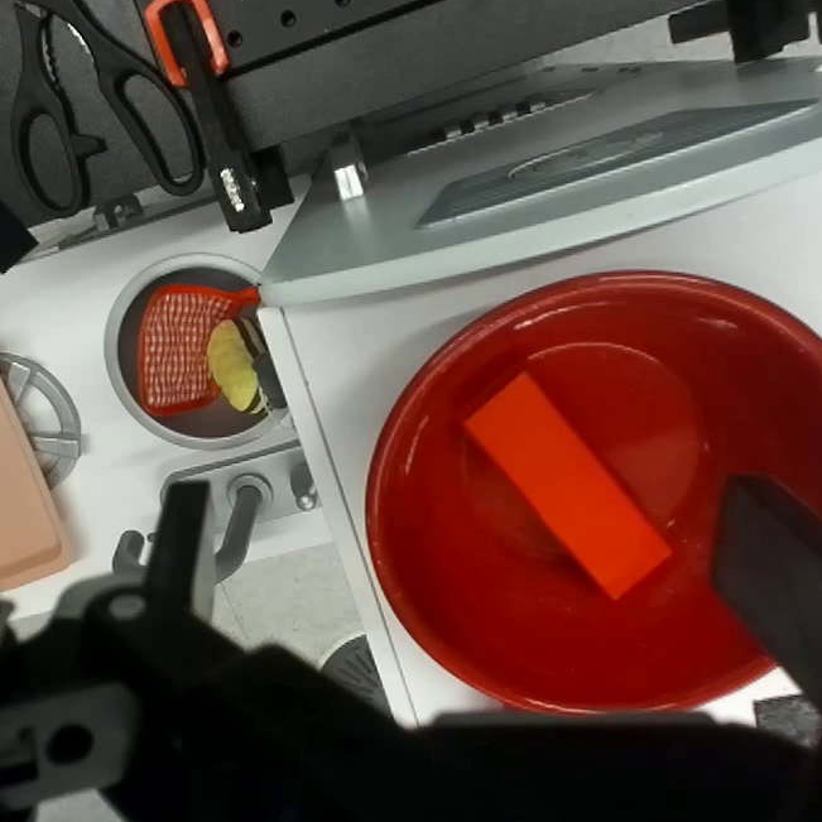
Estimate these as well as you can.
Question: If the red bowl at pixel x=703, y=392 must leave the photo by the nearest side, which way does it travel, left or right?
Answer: right

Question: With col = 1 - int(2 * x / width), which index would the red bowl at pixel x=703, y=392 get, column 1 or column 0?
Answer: column 0

